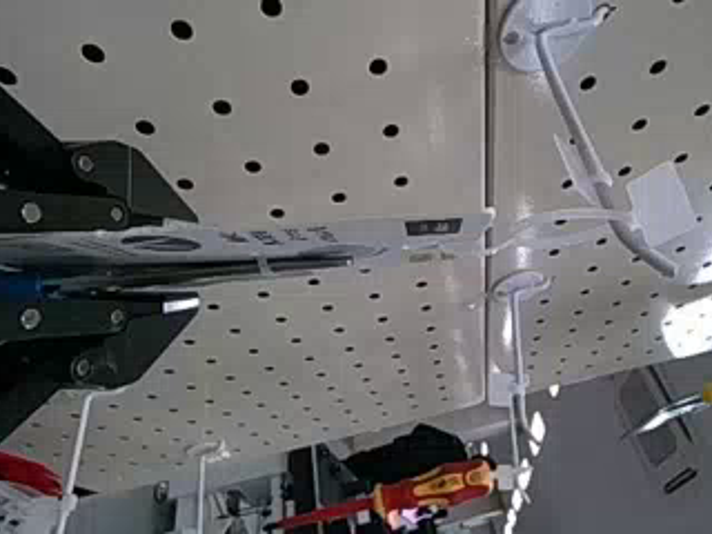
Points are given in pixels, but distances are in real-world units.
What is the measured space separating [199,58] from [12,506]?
33.8 cm

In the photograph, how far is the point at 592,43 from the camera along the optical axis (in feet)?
0.570

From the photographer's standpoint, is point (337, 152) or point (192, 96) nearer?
point (192, 96)

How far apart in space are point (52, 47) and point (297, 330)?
198 mm

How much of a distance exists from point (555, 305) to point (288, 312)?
7.40 inches

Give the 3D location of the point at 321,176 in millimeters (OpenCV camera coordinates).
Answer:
(-14, -39, 209)

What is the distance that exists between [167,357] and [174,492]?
172.0 cm

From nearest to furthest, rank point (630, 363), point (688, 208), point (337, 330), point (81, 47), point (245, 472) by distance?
point (688, 208) → point (81, 47) → point (337, 330) → point (630, 363) → point (245, 472)

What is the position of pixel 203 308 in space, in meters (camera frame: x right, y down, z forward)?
(-0.085, 0.023, 0.277)

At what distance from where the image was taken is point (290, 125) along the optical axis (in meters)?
0.187

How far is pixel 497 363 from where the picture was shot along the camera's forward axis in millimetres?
403

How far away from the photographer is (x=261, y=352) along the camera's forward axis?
12.87 inches

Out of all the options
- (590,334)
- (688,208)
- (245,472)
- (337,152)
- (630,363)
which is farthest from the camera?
(245,472)

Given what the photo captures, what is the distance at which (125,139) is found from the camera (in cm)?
18.3

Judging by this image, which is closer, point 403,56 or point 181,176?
point 403,56

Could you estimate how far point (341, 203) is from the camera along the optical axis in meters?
0.224

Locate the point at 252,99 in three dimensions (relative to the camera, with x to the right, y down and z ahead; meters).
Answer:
(-0.037, -0.061, 0.177)

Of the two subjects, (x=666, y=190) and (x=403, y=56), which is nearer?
(x=666, y=190)

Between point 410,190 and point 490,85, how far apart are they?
5.8 centimetres

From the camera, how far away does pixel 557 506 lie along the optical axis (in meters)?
2.229

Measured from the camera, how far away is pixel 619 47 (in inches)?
6.94

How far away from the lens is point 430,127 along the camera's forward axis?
196 mm

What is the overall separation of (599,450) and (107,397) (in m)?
2.521
